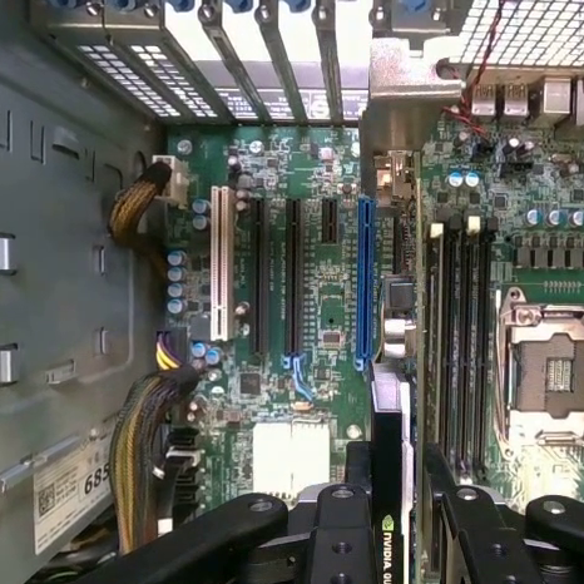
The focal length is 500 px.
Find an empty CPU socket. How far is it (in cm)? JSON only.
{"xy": [559, 365], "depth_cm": 29.0}
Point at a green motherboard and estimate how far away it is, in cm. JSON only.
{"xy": [322, 212], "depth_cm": 28.4}
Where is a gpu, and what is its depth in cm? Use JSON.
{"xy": [389, 419], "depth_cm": 13.5}
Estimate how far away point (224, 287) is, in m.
0.274
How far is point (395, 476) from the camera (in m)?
0.132
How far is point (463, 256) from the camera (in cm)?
28.3
